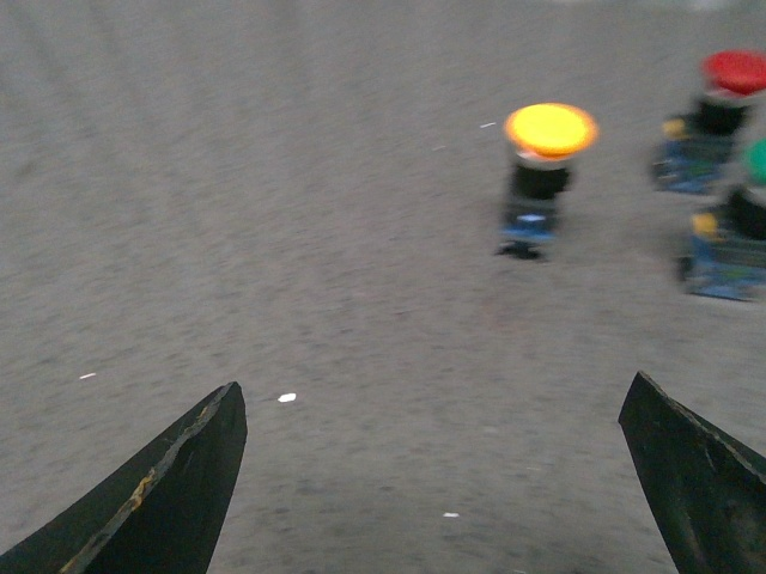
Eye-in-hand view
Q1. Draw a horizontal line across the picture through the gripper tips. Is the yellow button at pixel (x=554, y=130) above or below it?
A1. above

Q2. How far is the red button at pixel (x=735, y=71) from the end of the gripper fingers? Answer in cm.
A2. 29.7 centimetres

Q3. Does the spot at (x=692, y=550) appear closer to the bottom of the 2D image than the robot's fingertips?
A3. yes

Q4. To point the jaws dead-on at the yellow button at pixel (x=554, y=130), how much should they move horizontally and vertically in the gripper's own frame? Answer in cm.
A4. right: 7.7 centimetres and up: 1.8 centimetres

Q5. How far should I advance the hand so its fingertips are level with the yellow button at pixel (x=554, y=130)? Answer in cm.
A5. 17.0 centimetres

